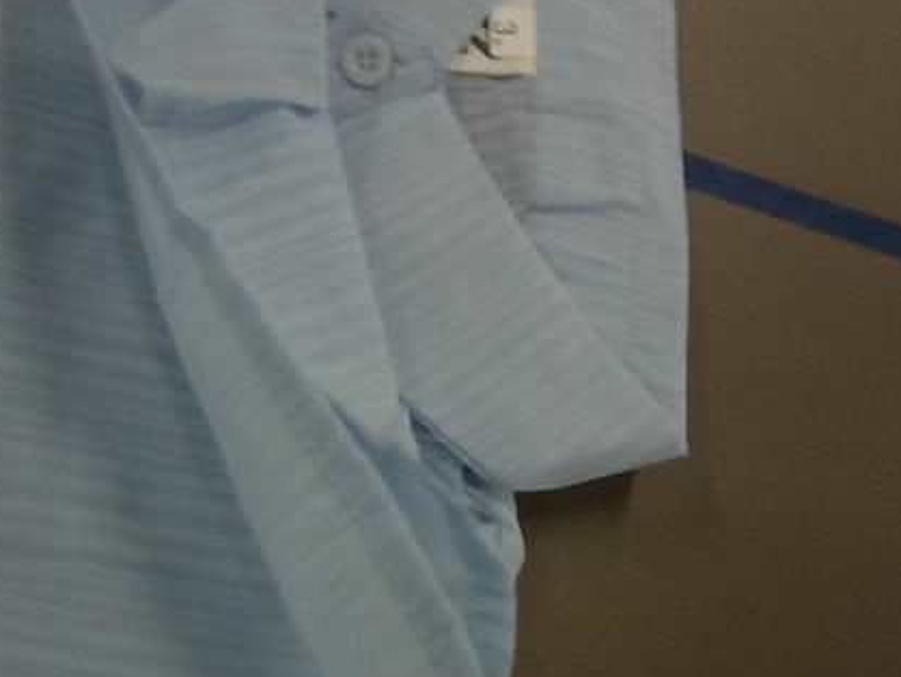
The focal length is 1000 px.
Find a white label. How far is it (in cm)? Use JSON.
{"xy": [496, 35], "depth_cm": 24.7}
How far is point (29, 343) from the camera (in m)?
0.20
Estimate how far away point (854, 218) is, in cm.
26.5
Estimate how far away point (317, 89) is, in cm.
21.5
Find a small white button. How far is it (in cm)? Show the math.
Pixel: (367, 57)
Edge pixels: (348, 42), (384, 78)
Size in the image = √((384 - 348)² + (78 - 42)²) = 51 px
Actual size ≈ 1.2 cm
Distance = focal length × actual size / size in the image = 1000 × 1.2 / 51 = 23.5 cm
